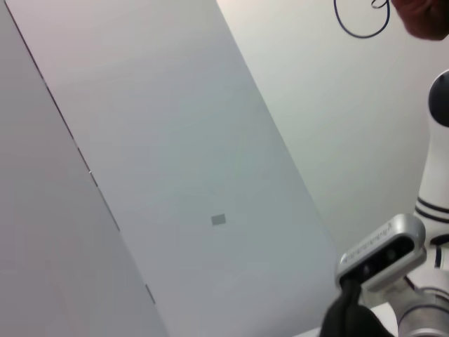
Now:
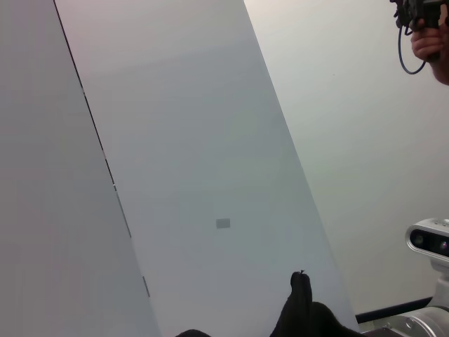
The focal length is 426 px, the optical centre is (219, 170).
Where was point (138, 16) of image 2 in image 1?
[101, 17]
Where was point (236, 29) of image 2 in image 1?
[206, 20]
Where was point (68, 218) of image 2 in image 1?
[62, 242]
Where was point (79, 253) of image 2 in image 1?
[79, 275]
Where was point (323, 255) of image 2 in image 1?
[320, 239]
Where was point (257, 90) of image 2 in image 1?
[235, 81]
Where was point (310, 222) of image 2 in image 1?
[304, 208]
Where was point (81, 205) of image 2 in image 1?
[73, 225]
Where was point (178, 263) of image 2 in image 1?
[178, 266]
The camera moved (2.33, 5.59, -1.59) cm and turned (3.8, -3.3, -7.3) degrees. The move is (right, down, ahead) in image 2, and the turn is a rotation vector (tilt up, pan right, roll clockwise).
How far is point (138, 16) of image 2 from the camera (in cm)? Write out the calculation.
Same point in image 1: (101, 17)
Lens distortion: small
With the camera's turn undone = (101, 17) rotated by (-3.8, 3.3, 7.3) degrees = (147, 38)
Disparity in y = 38 − 16 = 22 px
Pixels from centre = 38 − 170 = -132 px
Depth = (focal length × move down − pixels from centre × move ahead) ÷ disparity = (426 × 5.59 − (-132) × (-1.59)) ÷ 22 = (2381.34 − 209.88) ÷ 22 = 2171.46 ÷ 22 = 98.7 cm
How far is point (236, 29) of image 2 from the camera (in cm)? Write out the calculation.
Same point in image 1: (206, 20)
Lens distortion: small
With the camera's turn undone = (206, 20) rotated by (-3.8, 3.3, 7.3) degrees = (248, 52)
Disparity in y = 52 − 29 = 23 px
Pixels from centre = 52 − 170 = -118 px
Depth = (focal length × move down − pixels from centre × move ahead) ÷ disparity = (426 × 5.59 − (-118) × (-1.59)) ÷ 23 = (2381.34 − 187.62) ÷ 23 = 2193.72 ÷ 23 = 95.4 cm
